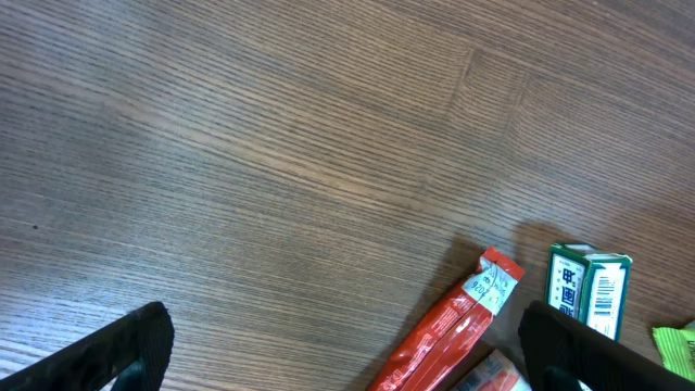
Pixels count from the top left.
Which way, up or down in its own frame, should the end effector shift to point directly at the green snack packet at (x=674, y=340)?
Down
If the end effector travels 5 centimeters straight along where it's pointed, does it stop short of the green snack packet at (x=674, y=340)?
Yes
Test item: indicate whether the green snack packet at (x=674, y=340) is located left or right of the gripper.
right
